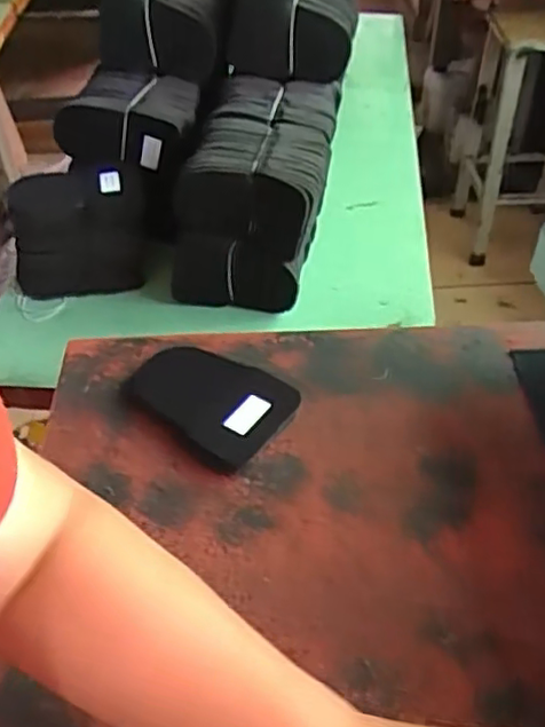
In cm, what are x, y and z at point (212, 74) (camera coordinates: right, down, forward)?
(-7.1, -34.2, 84.5)

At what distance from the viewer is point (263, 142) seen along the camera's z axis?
0.758 meters

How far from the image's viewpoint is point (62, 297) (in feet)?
2.833

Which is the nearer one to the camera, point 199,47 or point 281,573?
point 281,573

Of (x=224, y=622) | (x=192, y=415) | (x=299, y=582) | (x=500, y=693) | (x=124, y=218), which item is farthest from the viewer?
(x=124, y=218)

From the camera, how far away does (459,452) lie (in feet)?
1.950

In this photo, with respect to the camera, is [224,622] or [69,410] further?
[69,410]

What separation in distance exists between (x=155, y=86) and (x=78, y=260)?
0.237 meters

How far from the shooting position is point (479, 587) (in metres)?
0.511

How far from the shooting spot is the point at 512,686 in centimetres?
46.0

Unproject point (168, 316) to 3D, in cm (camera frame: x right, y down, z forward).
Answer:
(-12.4, -5.6, 85.8)

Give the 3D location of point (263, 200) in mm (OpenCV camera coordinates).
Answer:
(-9, -167, 732)

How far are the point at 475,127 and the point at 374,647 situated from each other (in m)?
1.958

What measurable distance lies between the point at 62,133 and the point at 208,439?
1.573 ft

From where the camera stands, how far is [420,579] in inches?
20.39

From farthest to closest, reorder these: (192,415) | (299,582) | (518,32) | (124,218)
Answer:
(518,32), (124,218), (192,415), (299,582)

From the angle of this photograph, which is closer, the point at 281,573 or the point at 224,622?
the point at 224,622

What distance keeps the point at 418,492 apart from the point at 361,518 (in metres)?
0.052

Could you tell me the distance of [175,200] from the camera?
763 mm

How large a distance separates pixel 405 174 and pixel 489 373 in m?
0.455

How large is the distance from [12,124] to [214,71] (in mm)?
1736

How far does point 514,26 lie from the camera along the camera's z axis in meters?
1.725

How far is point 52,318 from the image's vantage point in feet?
2.804
